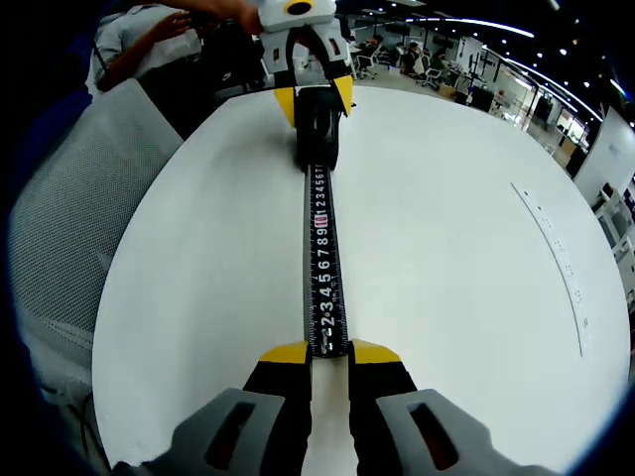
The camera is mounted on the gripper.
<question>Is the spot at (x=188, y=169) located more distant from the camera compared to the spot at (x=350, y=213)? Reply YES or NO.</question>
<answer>YES</answer>
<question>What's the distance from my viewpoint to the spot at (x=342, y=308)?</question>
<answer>126mm or so.</answer>
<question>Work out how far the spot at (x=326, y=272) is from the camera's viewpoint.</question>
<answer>It's about 142mm away.</answer>
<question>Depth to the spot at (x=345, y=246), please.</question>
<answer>It's roughly 171mm from the lens.</answer>
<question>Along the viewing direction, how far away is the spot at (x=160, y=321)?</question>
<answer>About 129mm.</answer>
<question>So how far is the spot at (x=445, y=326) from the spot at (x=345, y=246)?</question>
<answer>roughly 103mm</answer>
